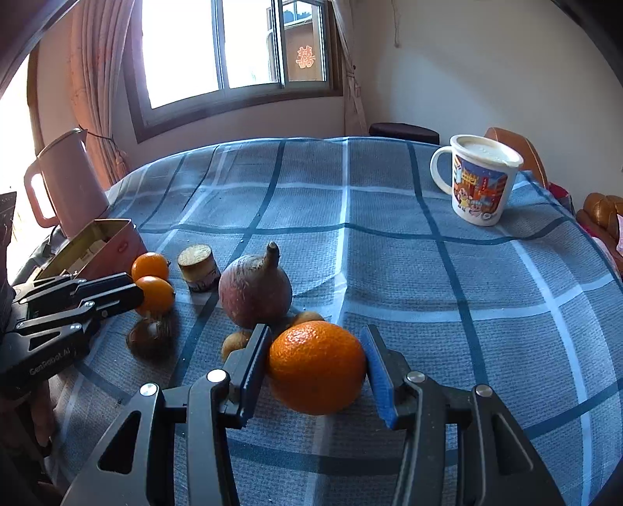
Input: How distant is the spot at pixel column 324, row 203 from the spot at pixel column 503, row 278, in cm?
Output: 22.0 cm.
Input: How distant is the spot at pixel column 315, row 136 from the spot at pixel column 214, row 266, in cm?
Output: 196.3 cm.
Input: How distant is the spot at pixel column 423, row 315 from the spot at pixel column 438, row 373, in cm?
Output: 4.7 cm.
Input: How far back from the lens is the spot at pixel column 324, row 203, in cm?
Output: 28.6 cm.
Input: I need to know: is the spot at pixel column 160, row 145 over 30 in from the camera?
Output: Yep.
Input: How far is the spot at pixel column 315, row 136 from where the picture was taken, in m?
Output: 1.807 m.
